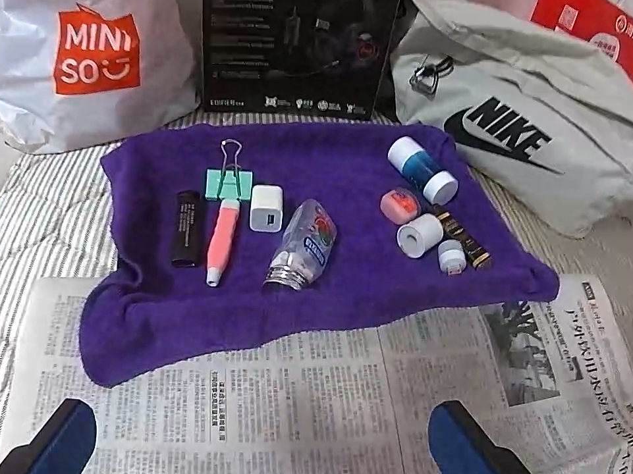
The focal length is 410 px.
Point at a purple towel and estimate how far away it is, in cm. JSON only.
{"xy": [322, 292], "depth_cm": 26.6}
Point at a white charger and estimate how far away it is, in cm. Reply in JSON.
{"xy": [267, 208], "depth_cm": 32.1}
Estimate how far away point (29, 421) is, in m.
0.234
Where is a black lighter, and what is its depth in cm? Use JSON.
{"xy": [186, 228], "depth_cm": 32.4}
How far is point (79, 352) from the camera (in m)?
0.246
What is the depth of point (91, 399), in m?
0.250
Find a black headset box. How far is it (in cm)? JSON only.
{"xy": [299, 28], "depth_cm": 36.9}
